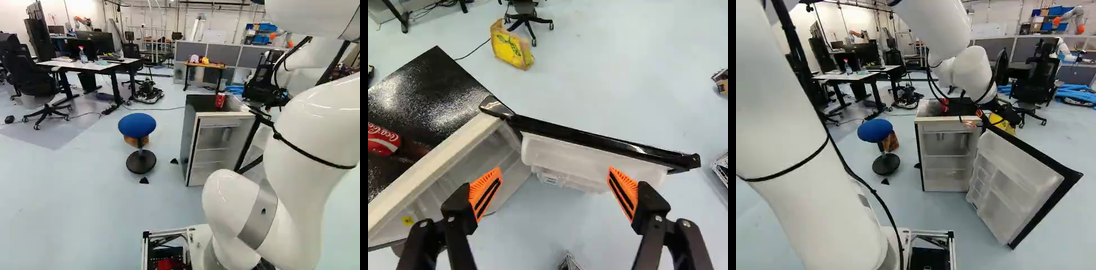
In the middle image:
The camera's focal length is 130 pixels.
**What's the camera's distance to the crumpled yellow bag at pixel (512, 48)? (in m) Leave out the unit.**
1.374

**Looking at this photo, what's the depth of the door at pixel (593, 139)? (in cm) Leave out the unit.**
32.5

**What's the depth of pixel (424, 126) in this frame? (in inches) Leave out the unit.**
13.2

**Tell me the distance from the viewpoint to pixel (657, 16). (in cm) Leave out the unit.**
189.8

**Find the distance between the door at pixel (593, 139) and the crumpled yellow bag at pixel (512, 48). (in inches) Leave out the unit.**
59.0

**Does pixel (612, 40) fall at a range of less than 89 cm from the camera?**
no

